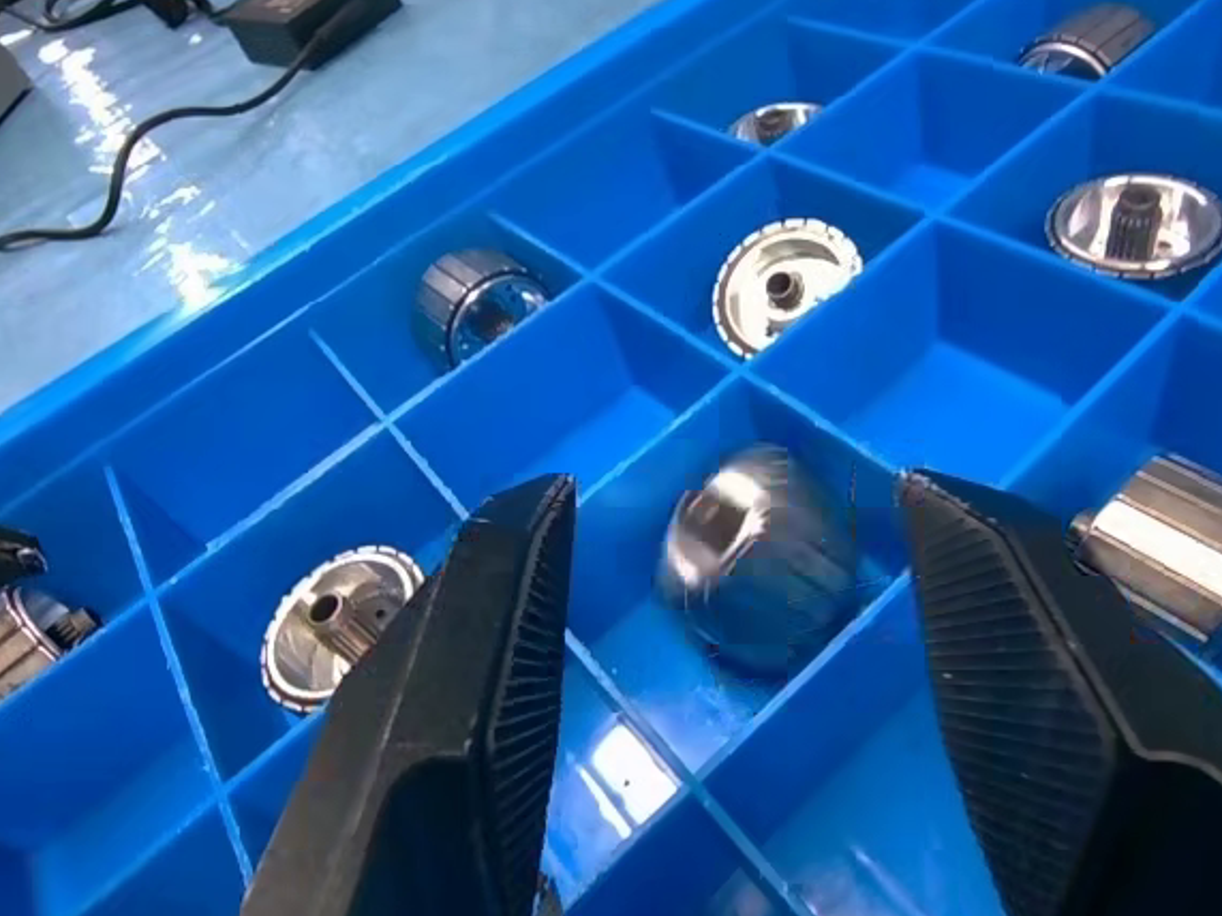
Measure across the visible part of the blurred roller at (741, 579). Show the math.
True span ≈ 3.3 cm
Endpoints: (689, 626), (830, 501)
Span in pixels = sqrt((830 - 689)^2 + (626 - 501)^2) = 188 px
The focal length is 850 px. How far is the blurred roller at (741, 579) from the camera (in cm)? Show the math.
Distance from the camera = focal length * true span / span in pixels = 850 * 3.3 / 188 = 14.9 cm
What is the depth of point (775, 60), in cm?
24.7
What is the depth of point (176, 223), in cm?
37.3
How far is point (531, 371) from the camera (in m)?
0.191
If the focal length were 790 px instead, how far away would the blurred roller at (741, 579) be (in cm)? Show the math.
Distance from the camera = focal length * true span / span in pixels = 790 * 3.3 / 188 = 13.9 cm
